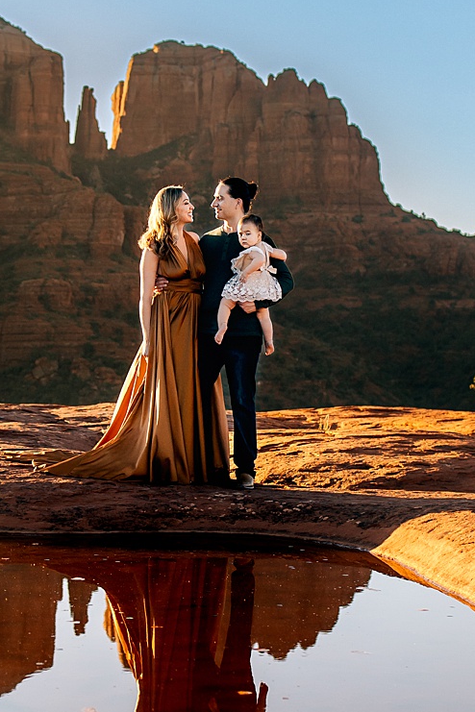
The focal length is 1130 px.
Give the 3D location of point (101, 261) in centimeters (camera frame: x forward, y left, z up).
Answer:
(6353, 767, 528)

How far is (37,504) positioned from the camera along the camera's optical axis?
8.14 metres

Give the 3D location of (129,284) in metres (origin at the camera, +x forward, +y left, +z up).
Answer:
(61.51, 5.91, 3.86)

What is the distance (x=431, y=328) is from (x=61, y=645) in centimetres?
5999

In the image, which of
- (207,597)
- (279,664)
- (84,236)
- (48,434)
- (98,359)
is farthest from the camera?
(84,236)

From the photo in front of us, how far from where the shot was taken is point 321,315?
64.3 meters

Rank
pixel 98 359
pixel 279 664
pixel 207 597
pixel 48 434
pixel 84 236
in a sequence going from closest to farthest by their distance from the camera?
pixel 279 664, pixel 207 597, pixel 48 434, pixel 98 359, pixel 84 236

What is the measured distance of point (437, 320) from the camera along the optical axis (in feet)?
211

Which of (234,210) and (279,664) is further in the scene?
(234,210)

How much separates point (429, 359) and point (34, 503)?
175ft

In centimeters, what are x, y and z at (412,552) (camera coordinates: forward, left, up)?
(705, -110, -123)

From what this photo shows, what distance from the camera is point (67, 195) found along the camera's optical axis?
2695 inches

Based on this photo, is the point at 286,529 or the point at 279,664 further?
the point at 286,529

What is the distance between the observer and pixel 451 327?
208 feet

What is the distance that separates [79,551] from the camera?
7.34 m

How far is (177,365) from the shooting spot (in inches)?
353

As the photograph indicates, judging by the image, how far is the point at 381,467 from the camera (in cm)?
1029

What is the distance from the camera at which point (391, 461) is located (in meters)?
10.5

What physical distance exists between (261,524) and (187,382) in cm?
157

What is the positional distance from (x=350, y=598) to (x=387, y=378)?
2063 inches

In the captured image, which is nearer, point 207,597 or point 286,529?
point 207,597

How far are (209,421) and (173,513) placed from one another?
4.21 feet

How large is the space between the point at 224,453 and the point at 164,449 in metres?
0.53
